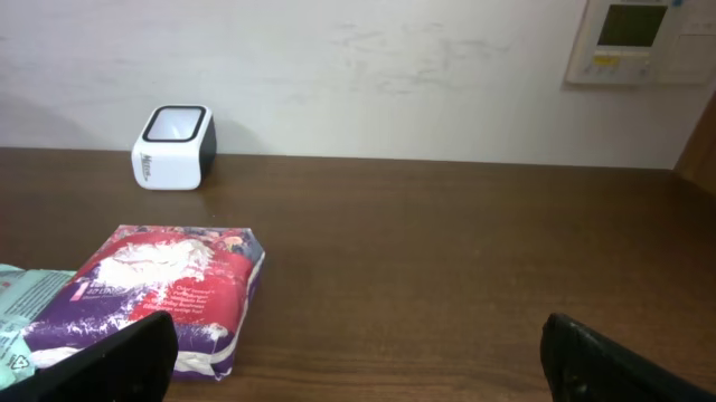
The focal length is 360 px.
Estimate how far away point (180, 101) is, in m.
0.587
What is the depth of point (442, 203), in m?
0.500
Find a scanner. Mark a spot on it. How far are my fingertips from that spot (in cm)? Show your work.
Where the fingertips would meet: at (354, 332), depth ≈ 9.5 cm
Scanner: at (173, 145), depth ≈ 48.6 cm
Forward = object depth − fingertip depth = 48.6 − 9.5 = 39.1 cm
Right of the fingertips ≈ -24.3 cm
Down from the fingertips ≈ -10.8 cm
Distance = √(forward² + right² + down²) = √(39.1² + (-24.3)² + (-10.8)²) = 47.3 cm
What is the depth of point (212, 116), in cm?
54.8
